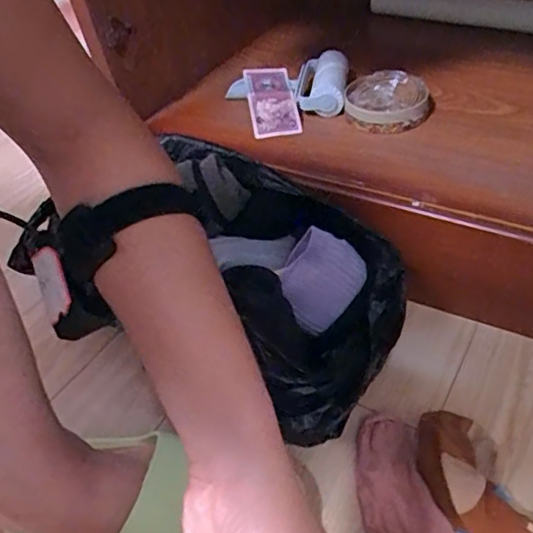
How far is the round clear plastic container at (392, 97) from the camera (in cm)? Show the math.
Edges: (344, 101), (430, 101)
Physical size: about 10.8 cm
Size in pixels = 430 - 344 = 86 px
Focal length: about 550 px
Depth = focal length * physical size / size in pixels = 550 * 10.8 / 86 = 69.1 cm
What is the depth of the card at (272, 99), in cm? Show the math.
Edges: (266, 68), (279, 136)
Physical size: about 8.9 cm
Size in pixels = sqrt((279 - 266)^2 + (136 - 68)^2) = 69 px
Depth = focal length * physical size / size in pixels = 550 * 8.9 / 69 = 70.9 cm
